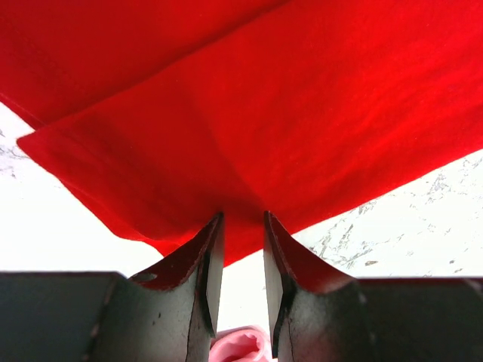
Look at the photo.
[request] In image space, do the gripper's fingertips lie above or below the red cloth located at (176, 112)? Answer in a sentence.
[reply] In the 2D image, the gripper's fingertips are below the red cloth located at (176, 112).
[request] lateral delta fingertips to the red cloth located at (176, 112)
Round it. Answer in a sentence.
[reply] The left/right displacement of the red cloth located at (176, 112) relative to the tool tip is 1 in left.
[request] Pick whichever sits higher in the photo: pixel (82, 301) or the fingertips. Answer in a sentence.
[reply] The fingertips are higher in the photo.
